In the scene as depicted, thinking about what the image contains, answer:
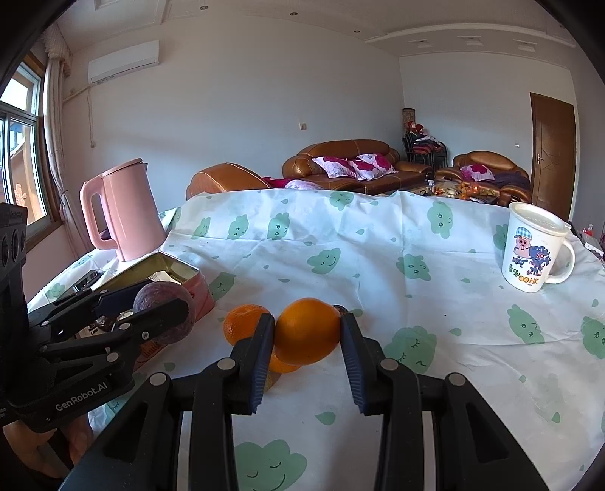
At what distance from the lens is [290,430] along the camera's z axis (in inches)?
5.13

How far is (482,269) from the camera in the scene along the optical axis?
0.841ft

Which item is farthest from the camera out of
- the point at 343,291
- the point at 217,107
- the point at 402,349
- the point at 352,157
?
the point at 352,157

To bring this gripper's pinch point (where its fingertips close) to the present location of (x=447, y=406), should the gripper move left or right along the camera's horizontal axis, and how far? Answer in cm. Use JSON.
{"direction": "right", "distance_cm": 4.1}

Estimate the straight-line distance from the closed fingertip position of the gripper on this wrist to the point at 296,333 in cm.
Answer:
2.1

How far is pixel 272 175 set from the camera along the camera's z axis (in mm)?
2699

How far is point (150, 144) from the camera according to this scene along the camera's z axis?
1.751m

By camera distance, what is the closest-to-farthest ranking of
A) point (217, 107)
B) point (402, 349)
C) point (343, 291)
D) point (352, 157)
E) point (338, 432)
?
point (338, 432)
point (402, 349)
point (343, 291)
point (217, 107)
point (352, 157)

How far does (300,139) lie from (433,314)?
3.010m

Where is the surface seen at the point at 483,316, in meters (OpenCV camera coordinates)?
(0.188, 0.060, 0.187)

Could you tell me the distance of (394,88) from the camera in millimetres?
3299

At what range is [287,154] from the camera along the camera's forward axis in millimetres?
2712

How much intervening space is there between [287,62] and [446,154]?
3.056 m

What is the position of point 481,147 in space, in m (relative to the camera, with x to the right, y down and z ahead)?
(2.997, -1.918, 2.757)

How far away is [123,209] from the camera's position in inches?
15.01

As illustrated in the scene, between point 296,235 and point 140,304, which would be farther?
point 296,235

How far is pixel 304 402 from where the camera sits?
149mm

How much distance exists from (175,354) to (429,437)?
0.756ft

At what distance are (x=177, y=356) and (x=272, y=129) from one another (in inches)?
111.88

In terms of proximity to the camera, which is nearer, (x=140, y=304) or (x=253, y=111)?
(x=140, y=304)

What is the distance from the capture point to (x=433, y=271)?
0.270 m

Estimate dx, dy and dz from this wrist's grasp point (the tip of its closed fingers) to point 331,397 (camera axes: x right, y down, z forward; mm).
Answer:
(18, 66, 21)

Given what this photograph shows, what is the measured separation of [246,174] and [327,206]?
1.151 m

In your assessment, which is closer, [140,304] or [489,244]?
[140,304]

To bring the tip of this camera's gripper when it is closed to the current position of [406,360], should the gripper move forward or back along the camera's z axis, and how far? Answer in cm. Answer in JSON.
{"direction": "forward", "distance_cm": 3.3}

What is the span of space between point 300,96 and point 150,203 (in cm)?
288.3

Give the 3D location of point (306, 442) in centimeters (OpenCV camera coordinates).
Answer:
(0.0, 12.2, 12.0)
